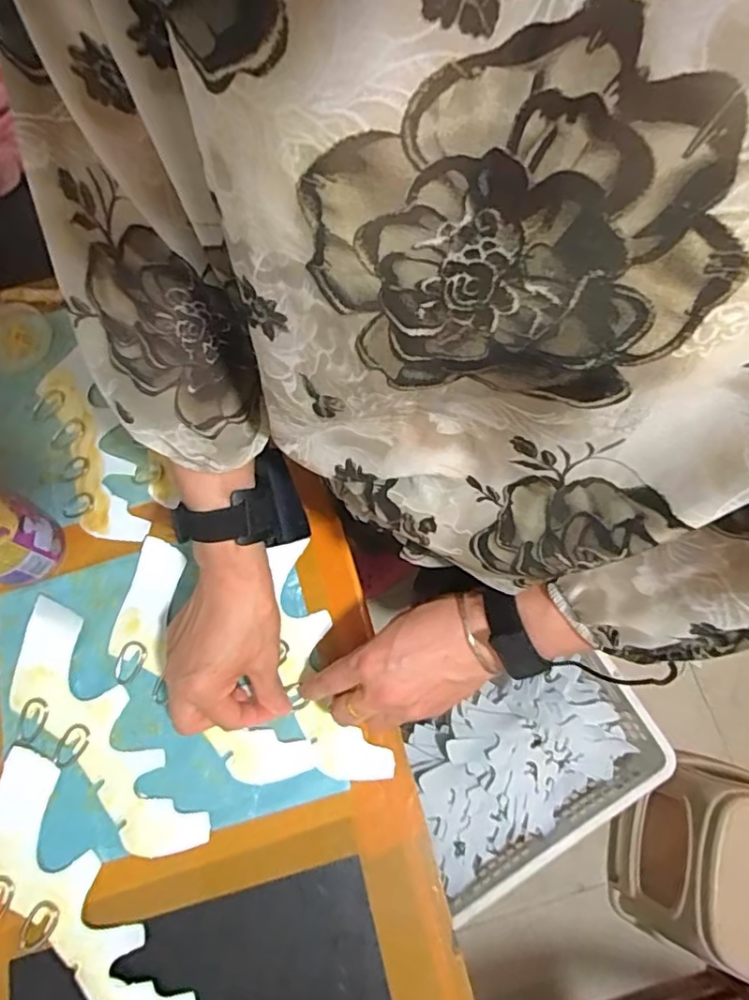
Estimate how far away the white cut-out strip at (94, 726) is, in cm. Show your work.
Edge pixels: (37, 599), (196, 847)
Actual span ~ 21.9 cm
Span in the image = sqrt((196 - 37)**2 + (847 - 599)**2) = 295 px
Focal length ~ 590 px
Distance from the camera = focal length * actual span / span in the image = 590 * 21.9 / 295 = 43.8 cm
